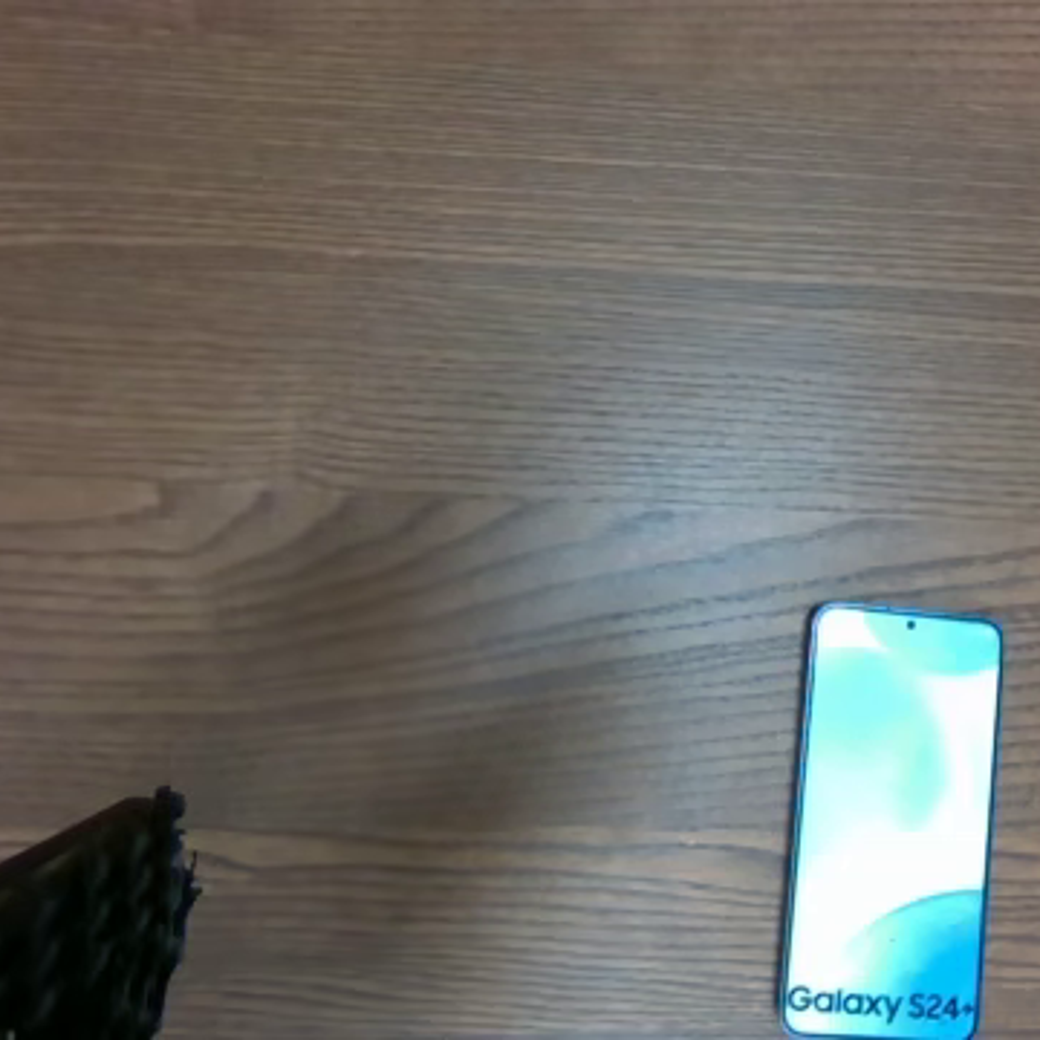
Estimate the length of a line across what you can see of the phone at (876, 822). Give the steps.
Actual size ≈ 7.4 cm
Edge pixels: (795, 817), (989, 831)
Apparent size = √((989 - 795)² + (831 - 817)²) = 195 px
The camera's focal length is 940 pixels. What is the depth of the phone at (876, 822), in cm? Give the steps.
Depth = focal length × actual size / apparent size = 940 × 7.4 / 195 = 35.7 cm
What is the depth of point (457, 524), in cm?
34.8
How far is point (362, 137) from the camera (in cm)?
35.6
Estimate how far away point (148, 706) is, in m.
0.330
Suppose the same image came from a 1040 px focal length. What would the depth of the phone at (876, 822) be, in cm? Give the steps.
Depth = focal length × actual size / apparent size = 1040 × 7.4 / 195 = 39.5 cm
